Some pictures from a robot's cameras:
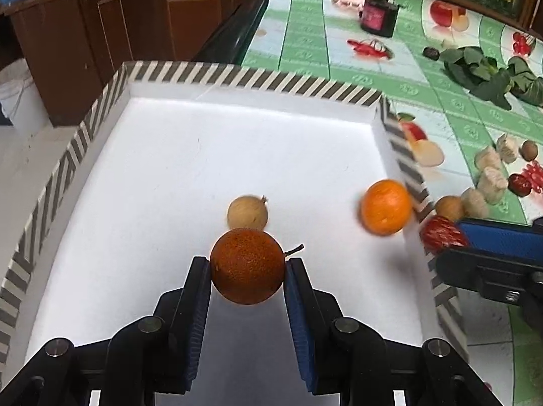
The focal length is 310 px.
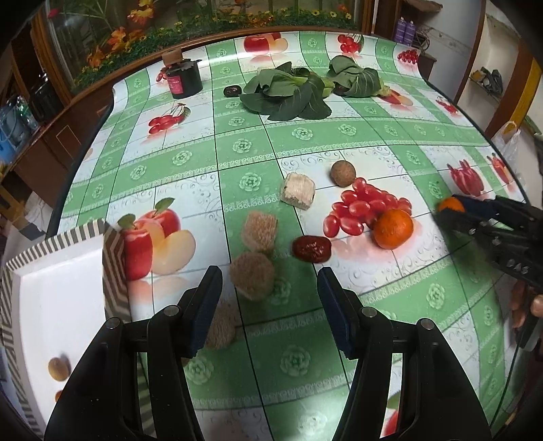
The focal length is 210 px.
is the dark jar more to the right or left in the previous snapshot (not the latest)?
right
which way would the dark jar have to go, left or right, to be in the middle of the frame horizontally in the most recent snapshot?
right
